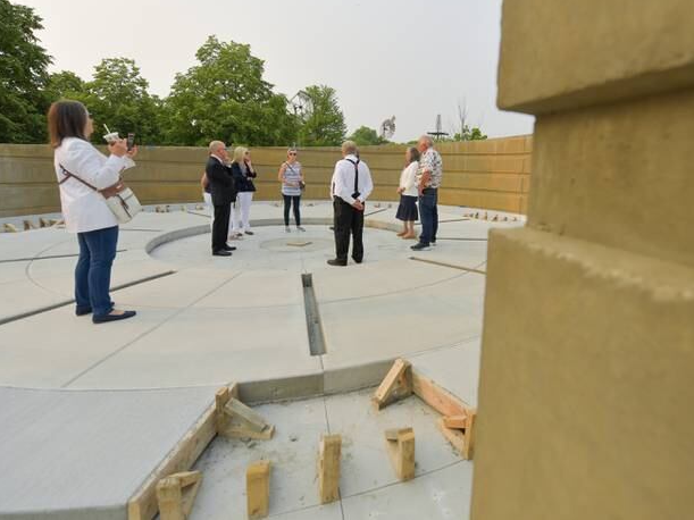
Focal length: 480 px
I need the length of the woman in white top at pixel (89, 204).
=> 1.65 meters
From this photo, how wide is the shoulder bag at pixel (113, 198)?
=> 0.23 meters
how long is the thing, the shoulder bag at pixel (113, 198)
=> 0.72 meters
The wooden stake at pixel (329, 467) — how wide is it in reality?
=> 0.10 meters
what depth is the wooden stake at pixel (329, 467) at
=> 2.26 meters
